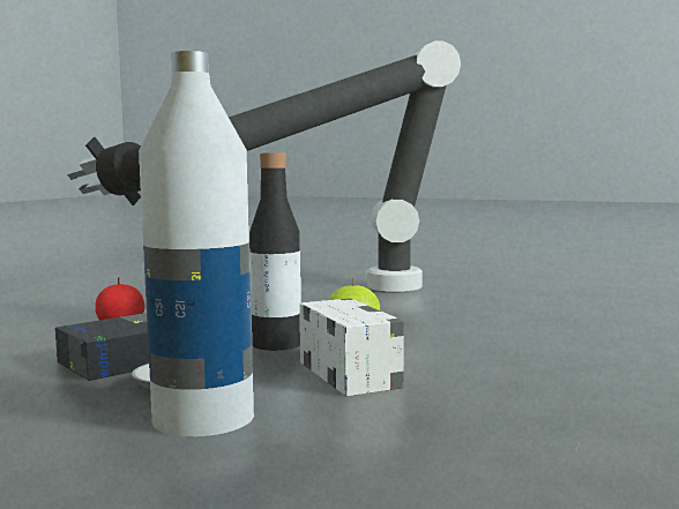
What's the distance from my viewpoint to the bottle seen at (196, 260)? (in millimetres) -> 577 mm
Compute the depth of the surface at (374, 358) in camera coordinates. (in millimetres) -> 697 mm
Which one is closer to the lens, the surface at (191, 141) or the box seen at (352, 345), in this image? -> the surface at (191, 141)
